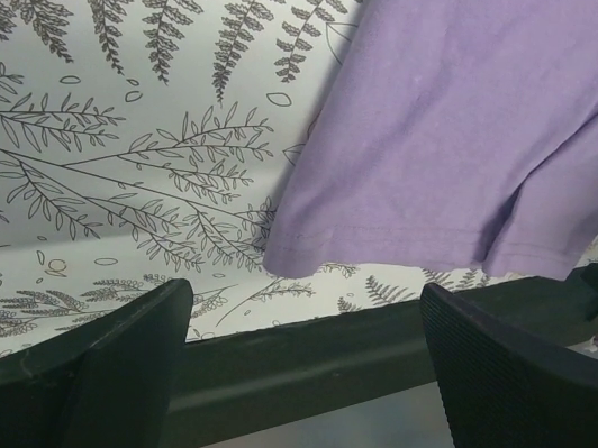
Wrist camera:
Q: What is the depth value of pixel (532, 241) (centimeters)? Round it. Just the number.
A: 25
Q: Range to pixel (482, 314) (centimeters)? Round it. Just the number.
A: 11
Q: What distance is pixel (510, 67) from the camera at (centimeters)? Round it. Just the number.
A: 18
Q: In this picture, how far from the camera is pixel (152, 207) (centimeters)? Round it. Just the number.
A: 16
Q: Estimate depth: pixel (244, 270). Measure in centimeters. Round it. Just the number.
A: 20
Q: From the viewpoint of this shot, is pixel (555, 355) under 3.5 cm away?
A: no
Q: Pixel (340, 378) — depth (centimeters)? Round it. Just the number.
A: 31
